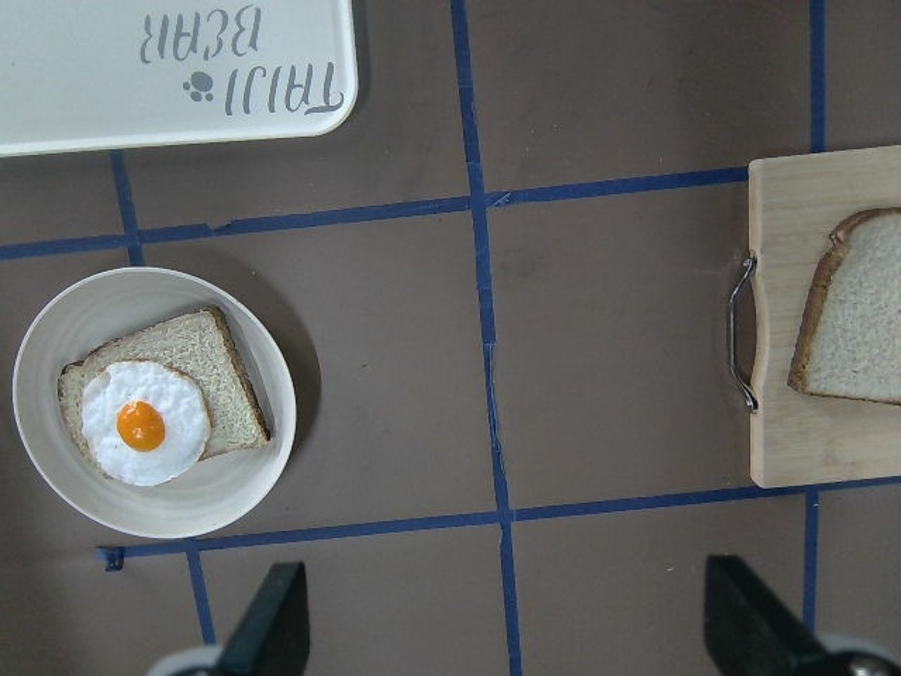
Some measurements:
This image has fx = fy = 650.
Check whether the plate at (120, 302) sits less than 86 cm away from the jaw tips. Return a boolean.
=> true
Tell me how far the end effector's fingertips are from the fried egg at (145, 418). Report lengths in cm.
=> Something like 37.3 cm.
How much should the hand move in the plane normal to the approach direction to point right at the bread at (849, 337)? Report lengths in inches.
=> To line the gripper up with the bread at (849, 337) in its own frame, it should move 10.2 in to the right and 1.0 in up.
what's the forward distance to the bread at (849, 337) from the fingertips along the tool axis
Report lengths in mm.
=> Approx. 295 mm.
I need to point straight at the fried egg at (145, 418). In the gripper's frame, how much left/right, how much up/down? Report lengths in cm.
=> You'd move 22.7 cm to the left and 3.1 cm down.
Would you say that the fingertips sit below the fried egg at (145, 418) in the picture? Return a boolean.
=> True.
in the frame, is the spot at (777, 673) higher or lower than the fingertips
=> In the frame, the spot at (777, 673) appears lower than the fingertips.
